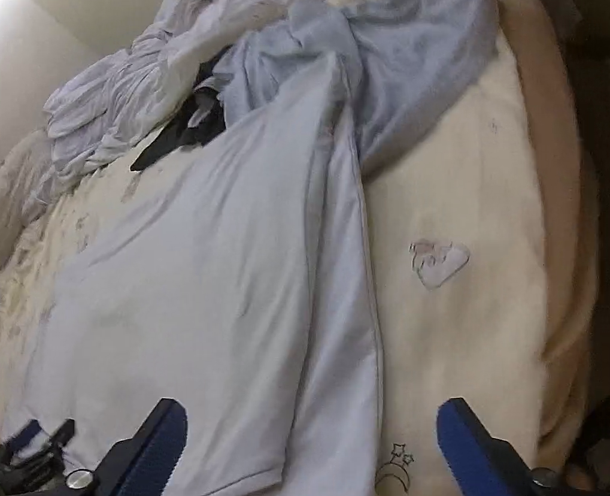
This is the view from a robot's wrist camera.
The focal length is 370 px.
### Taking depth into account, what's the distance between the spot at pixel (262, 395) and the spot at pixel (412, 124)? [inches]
6.9 inches

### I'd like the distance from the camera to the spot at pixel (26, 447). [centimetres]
28.2 centimetres

